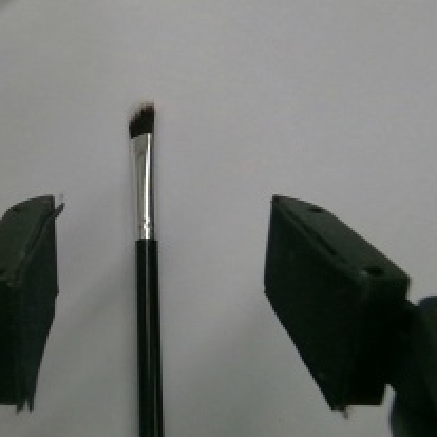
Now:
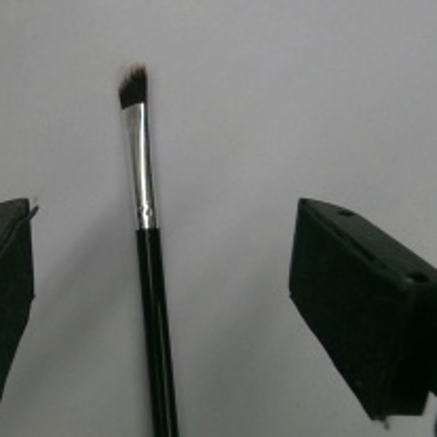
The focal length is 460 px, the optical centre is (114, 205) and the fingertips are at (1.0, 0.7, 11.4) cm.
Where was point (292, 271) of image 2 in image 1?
[266, 267]
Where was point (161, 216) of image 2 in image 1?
[159, 230]
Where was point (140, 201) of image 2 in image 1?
[142, 215]
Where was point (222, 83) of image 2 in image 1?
[219, 122]
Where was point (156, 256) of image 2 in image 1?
[153, 266]
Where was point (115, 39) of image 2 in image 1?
[129, 81]
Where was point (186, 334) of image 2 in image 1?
[178, 337]
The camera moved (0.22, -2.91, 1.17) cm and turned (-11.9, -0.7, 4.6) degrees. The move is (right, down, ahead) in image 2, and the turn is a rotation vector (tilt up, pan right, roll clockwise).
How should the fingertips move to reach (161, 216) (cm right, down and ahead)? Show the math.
In image 1: (159, 230)
Lens distortion: small
Without the rotation = (159, 230) rotated by (11.9, 0.7, -4.6) degrees = (163, 130)
Parallax in y = 130 - 216 = -86 px
Pixels from centre = 130 - 205 = -75 px
Depth = (focal length · move down - pixels from centre · move ahead) / parallax = (460 · (-2.91) - (-75) · 1.17) / (-86) = (-1338.6 - (-87.75)) / (-86) = -1250.85 / (-86) = 14.5 cm
Right of the camera = (x - centre x) · depth / focal length = (161 - 114) · 14.5 / 460 = 1.5 cm
Down from the camera = (y - centre y) · depth / focal length = (216 - 205) · 14.5 / 460 = 0.3 cm
Offset = (right, down, depth) - fingertips = (1.5, 0.3, 14.5) - (1.0, 0.7, 11.4) = (0.5, -0.4, 3.1) cm
Between the fingers? no
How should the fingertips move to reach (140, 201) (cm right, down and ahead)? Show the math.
In image 1: (142, 215)
Lens distortion: small
Without the rotation = (142, 215) rotated by (11.9, 0.7, -4.6) degrees = (145, 116)
Parallax in y = 116 - 201 = -85 px
Pixels from centre = 116 - 205 = -89 px
Depth = (focal length · move down - pixels from centre · move ahead) / parallax = (460 · (-2.91) - (-89) · 1.17) / (-85) = (-1338.6 - (-104.13)) / (-85) = -1234.47 / (-85) = 14.5 cm
Right of the camera = (x - centre x) · depth / focal length = (140 - 114) · 14.5 / 460 = 0.8 cm
Down from the camera = (y - centre y) · depth / focal length = (201 - 205) · 14.5 / 460 = -0.1 cm
Offset = (right, down, depth) - fingertips = (0.8, -0.1, 14.5) - (1.0, 0.7, 11.4) = (-0.2, -0.8, 3.1) cm
Between the fingers? no
